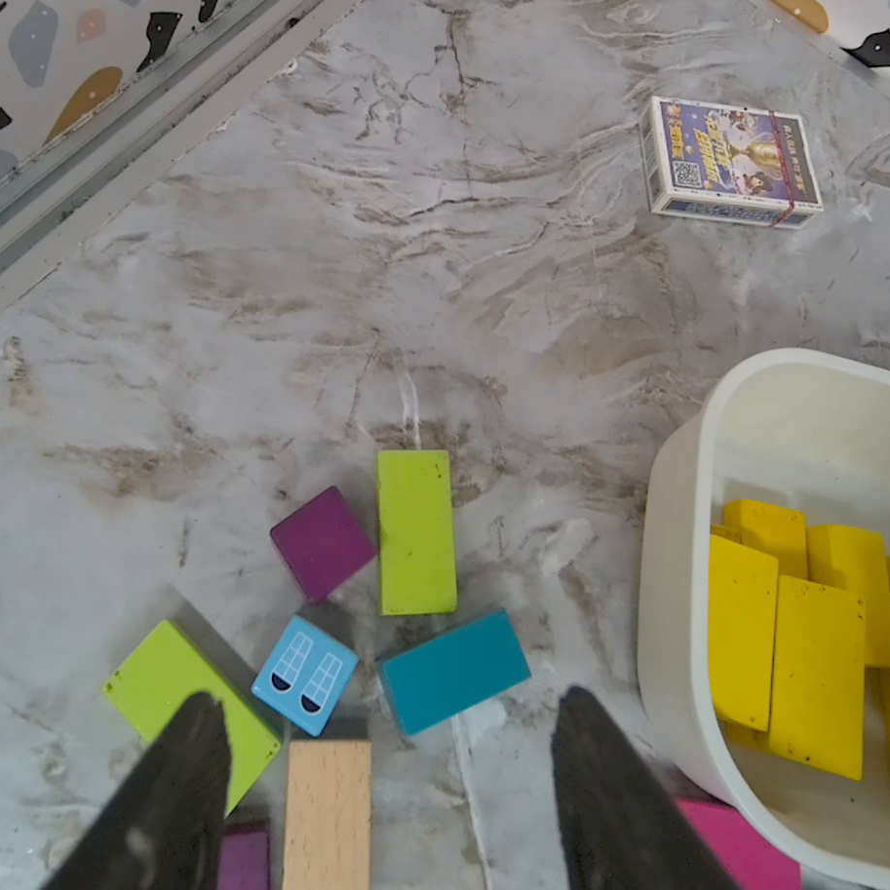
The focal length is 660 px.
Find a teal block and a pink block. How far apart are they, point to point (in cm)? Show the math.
Teal block: pixel (440, 678), depth ≈ 23.0 cm
Pink block: pixel (765, 873), depth ≈ 23.4 cm
Offset in the image plane ≈ 13.5 cm
Depth offset = 23.4 - 23.0 = 0.4 cm
Straight-line distance = √(offset in the image plane² + depth offset²) = √(13.5² + 0.4²) = 13.5 cm
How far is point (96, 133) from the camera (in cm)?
35.6
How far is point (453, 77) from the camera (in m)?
0.35
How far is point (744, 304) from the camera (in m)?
0.33
